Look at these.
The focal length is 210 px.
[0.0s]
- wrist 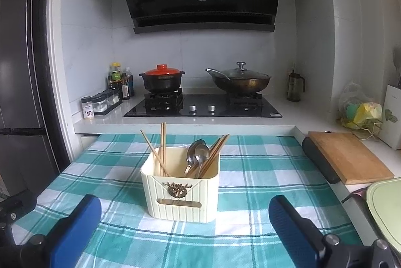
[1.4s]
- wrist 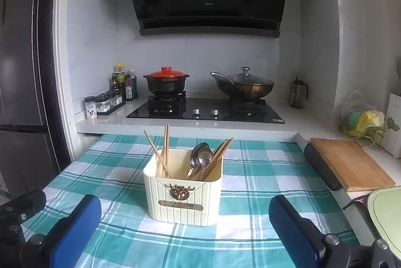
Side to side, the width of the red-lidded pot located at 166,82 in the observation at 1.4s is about 8.1 in.
